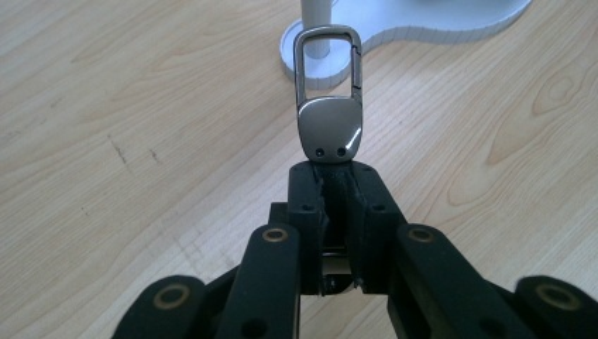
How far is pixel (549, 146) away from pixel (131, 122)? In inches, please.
about 12.4 in
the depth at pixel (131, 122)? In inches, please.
about 9.4 in
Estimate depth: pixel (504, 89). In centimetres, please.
about 23.5 cm
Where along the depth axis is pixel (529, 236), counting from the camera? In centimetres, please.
about 20.4 cm
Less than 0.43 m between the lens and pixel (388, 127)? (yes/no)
yes
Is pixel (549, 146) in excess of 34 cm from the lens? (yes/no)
no
